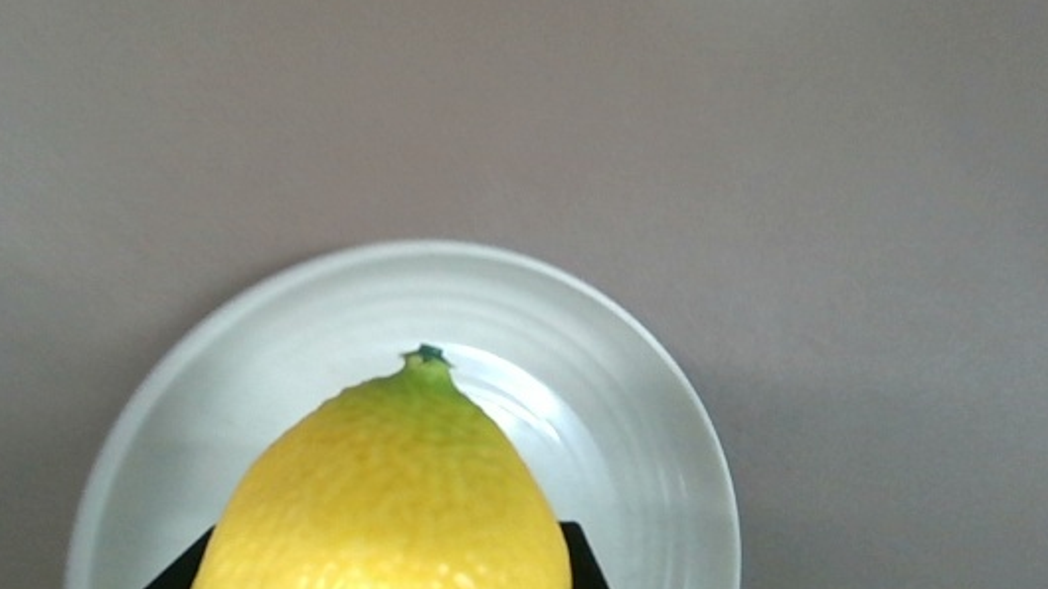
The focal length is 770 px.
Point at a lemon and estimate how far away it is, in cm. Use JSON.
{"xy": [376, 566], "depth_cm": 10.3}
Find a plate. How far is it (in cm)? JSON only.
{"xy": [631, 398], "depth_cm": 24.5}
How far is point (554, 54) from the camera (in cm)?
26.2
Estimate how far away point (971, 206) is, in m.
0.295
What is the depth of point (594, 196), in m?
0.263
